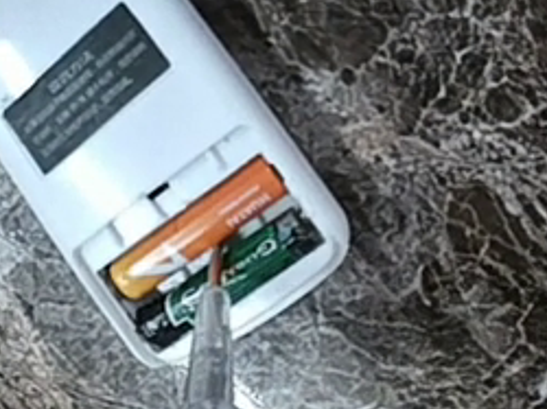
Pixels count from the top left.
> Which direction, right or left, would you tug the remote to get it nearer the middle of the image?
Right.
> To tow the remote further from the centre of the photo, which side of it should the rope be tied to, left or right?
Left.
